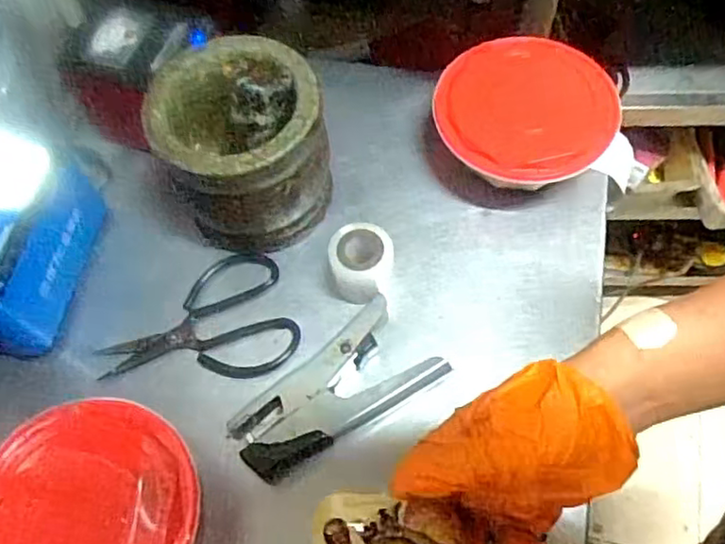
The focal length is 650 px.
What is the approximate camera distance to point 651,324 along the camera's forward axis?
1.094 feet

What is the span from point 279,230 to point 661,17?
76.7 cm

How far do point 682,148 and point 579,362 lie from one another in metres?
0.857

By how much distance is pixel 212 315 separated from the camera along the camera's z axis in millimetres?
585

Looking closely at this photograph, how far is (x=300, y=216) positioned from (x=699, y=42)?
31.50 inches

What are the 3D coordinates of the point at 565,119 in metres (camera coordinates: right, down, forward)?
(0.183, -0.137, 0.585)

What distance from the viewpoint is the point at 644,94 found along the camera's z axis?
902 millimetres

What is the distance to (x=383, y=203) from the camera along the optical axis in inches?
24.64

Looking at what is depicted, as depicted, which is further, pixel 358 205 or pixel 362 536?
pixel 358 205

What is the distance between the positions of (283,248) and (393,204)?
0.113m

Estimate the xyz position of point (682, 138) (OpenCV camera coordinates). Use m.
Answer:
(0.512, -0.214, 1.040)

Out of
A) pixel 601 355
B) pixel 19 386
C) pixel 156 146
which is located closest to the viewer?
pixel 601 355

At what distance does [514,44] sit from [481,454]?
0.452m

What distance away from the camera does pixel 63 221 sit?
571 millimetres

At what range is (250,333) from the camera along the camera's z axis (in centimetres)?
57.5

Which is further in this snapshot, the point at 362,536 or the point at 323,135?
the point at 323,135

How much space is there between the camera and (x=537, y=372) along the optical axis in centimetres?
33.5

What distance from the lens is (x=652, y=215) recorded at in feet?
3.712

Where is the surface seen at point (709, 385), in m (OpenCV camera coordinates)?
(0.176, 0.058, 0.329)

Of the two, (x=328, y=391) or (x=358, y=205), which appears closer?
(x=328, y=391)

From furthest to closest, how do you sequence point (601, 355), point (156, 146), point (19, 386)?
point (19, 386)
point (156, 146)
point (601, 355)

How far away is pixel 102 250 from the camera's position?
659 mm

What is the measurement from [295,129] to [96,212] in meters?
0.236
